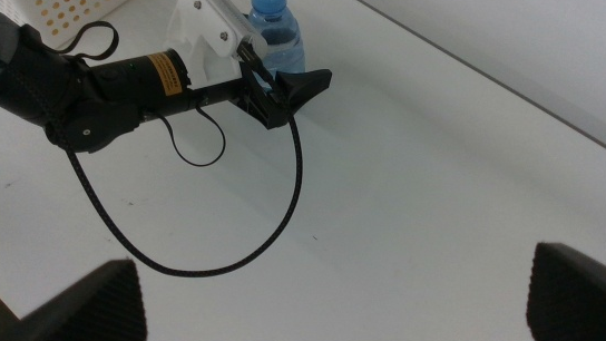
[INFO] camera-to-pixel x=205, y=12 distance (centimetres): 40
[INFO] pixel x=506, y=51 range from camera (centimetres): 64
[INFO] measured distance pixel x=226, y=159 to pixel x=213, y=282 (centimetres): 13
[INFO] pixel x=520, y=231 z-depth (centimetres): 52
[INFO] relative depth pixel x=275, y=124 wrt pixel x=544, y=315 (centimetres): 35
